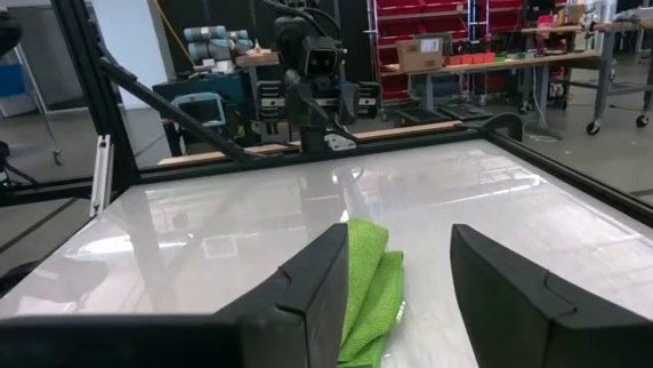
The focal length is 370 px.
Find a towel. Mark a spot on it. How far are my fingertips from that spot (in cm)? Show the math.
Where the fingertips would meet: at (403, 235), depth ≈ 10.9 cm
Towel: at (361, 350), depth ≈ 29.9 cm
Ahead = object depth - fingertip depth = 29.9 - 10.9 = 19.0 cm
Right of the fingertips ≈ -1.5 cm
Down from the fingertips ≈ 12.5 cm
Distance = √(ahead² + right² + down²) = √(19.0² + (-1.5)² + 12.5²) = 22.8 cm
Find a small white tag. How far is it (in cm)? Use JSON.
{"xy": [429, 45], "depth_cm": 267.4}
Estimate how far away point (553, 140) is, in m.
3.037
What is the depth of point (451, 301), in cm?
34.3
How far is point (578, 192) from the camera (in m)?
0.528
